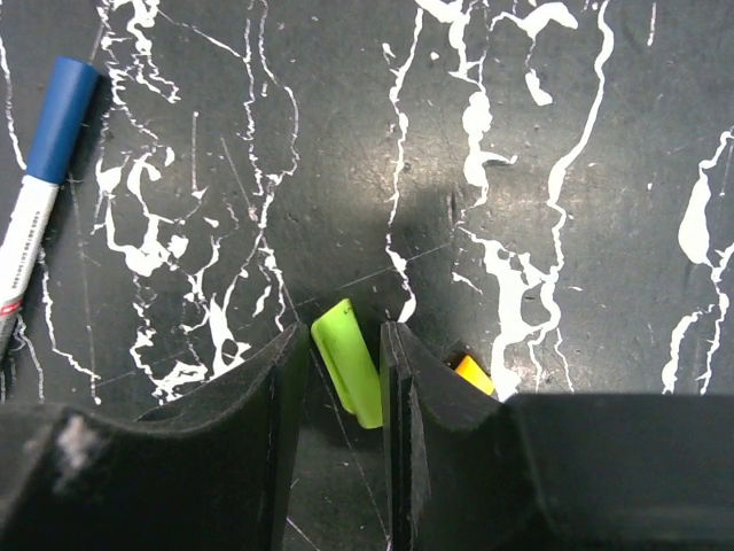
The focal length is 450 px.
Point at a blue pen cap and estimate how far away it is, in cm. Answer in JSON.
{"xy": [72, 83], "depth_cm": 14.5}
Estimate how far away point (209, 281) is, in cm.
15.9
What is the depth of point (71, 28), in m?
0.15
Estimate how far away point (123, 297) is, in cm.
16.3
